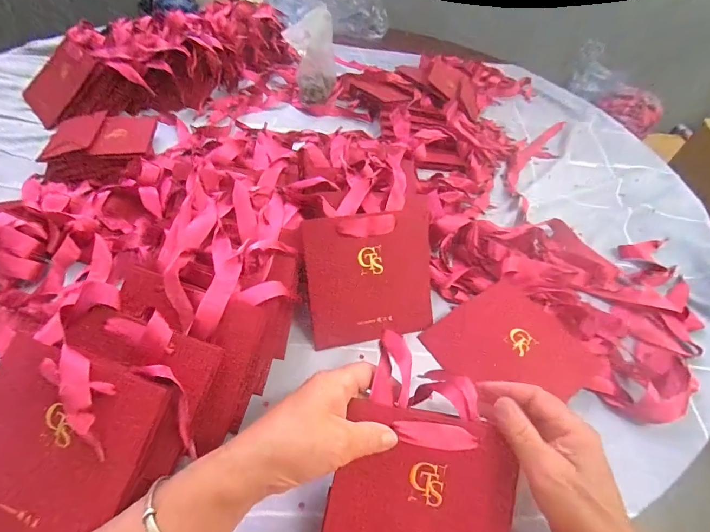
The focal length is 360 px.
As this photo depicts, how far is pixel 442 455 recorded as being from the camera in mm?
272

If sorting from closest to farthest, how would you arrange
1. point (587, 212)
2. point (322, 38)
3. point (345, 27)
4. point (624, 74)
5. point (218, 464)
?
point (218, 464)
point (587, 212)
point (322, 38)
point (345, 27)
point (624, 74)

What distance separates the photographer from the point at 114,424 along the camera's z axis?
0.27 meters

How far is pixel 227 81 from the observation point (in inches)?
30.15

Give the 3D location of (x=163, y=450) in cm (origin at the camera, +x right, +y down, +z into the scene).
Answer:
(-14.8, 14.2, 27.1)

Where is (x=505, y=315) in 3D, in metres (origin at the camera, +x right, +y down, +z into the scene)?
(0.175, 0.058, 0.429)

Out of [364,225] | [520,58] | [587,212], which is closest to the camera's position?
[364,225]

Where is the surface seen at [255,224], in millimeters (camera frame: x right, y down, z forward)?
(-106, -43, 384)

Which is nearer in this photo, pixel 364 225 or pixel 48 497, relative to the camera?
pixel 48 497

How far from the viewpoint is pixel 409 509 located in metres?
0.27

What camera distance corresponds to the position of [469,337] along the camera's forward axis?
41.0 cm

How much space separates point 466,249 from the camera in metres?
0.49

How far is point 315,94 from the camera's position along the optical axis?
76.4 cm

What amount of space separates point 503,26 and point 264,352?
5.253 feet

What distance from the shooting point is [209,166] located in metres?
0.45

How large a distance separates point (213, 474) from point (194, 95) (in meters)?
0.72

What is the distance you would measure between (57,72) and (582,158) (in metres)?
1.01

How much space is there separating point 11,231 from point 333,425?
42.9 centimetres

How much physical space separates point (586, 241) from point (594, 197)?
15.8cm

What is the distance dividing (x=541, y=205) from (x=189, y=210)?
0.54 meters

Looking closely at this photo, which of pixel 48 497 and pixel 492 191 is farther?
pixel 492 191

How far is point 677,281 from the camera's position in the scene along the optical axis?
1.751 feet

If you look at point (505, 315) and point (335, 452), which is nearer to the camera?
point (335, 452)
